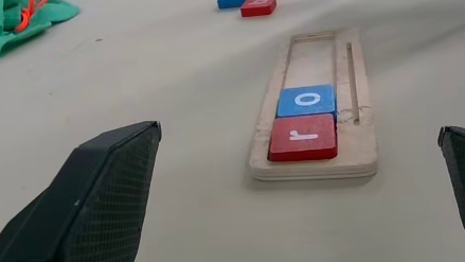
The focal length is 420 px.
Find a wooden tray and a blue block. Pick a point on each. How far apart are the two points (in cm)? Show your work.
Wooden tray: pixel (319, 57), depth ≈ 28.8 cm
Blue block: pixel (309, 100), depth ≈ 22.8 cm
Difference across the image ≈ 3.3 cm
Depth difference = 28.8 - 22.8 = 6.0 cm
Straight-line distance = sqrt(difference across the image^2 + depth difference^2) = sqrt(3.3^2 + 6.0^2) = 6.8 cm
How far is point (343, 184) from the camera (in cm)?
18.9
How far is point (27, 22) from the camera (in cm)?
48.6
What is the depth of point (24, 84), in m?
0.36
